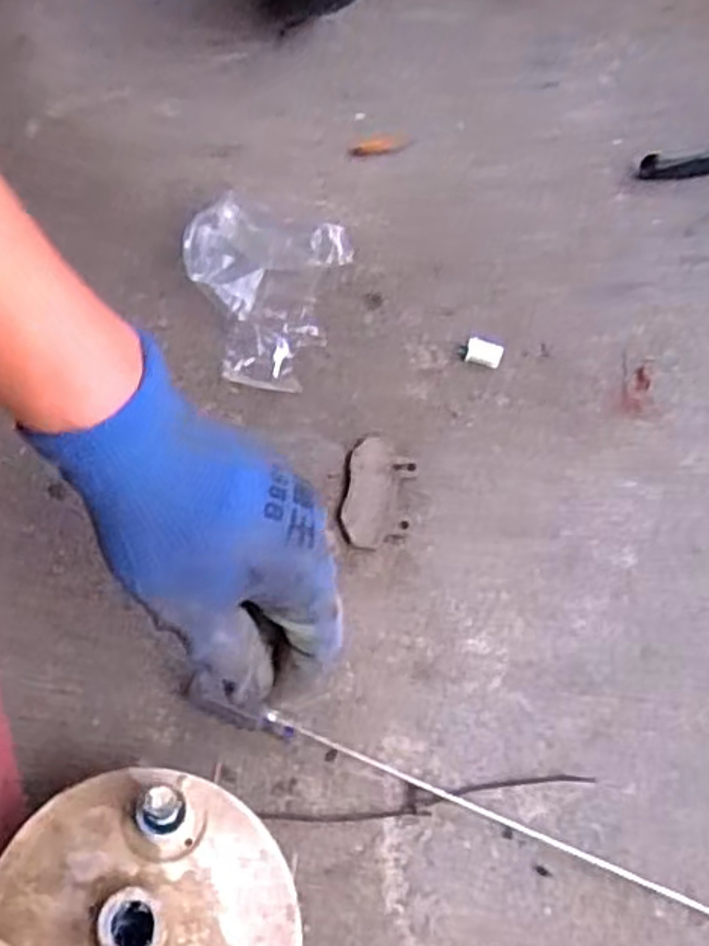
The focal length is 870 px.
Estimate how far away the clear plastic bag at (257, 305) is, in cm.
55.9
